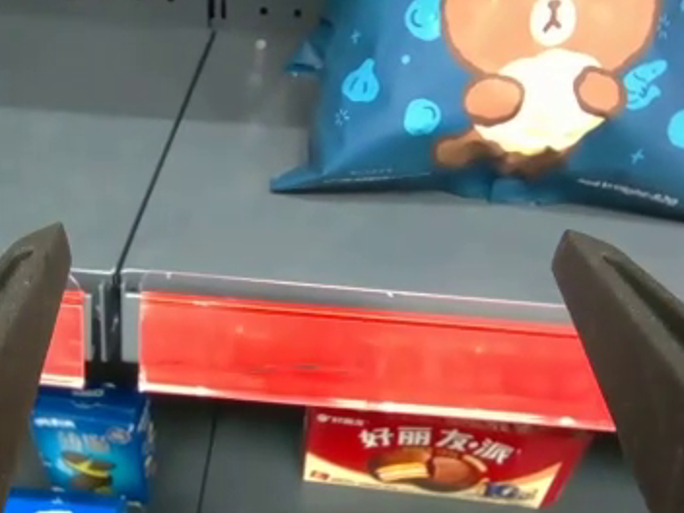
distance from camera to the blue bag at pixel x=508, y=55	291 millimeters
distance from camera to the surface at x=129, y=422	539 millimeters
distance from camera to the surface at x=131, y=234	276 millimeters
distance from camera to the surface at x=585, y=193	325 millimeters
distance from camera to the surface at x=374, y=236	294 millimeters
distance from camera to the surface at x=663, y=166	304 millimeters
